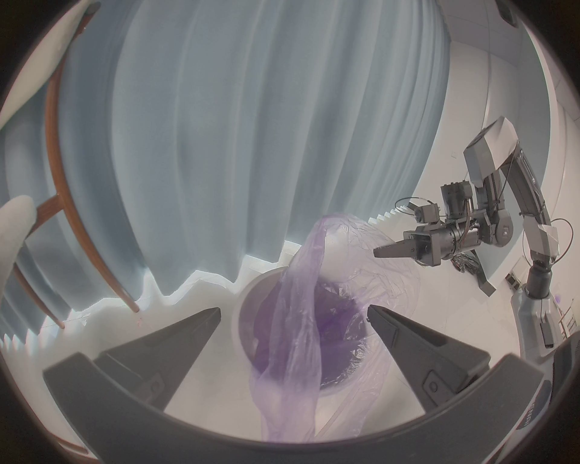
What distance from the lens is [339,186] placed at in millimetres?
703

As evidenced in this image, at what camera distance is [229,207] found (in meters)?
0.342

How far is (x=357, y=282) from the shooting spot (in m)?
0.262

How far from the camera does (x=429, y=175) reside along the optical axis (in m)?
1.490

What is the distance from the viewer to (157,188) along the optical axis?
0.881ft

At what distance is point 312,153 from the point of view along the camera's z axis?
512 millimetres

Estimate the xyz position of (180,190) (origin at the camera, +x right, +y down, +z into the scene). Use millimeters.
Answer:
(-279, -107, 341)

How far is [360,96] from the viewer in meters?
0.377

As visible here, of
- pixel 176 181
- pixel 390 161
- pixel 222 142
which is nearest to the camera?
pixel 222 142

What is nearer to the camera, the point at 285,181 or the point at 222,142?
the point at 222,142

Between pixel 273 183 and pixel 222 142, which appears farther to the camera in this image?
pixel 273 183

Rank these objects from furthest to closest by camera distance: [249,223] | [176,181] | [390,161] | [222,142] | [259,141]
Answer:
[390,161], [249,223], [259,141], [176,181], [222,142]

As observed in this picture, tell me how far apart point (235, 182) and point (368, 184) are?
0.757 metres

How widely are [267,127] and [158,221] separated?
355mm

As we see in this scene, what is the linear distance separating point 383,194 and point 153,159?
4.054 ft

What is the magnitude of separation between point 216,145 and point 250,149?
4.70 inches

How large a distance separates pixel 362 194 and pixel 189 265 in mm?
896

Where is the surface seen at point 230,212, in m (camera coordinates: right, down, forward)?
(-0.139, -0.048, 0.349)

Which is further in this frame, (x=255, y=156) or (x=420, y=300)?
(x=420, y=300)

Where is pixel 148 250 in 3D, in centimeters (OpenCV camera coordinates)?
(-33.7, 4.3, 29.2)

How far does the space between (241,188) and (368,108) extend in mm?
583

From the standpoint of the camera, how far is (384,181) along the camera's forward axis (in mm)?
913

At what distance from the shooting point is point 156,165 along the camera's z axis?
24.5cm
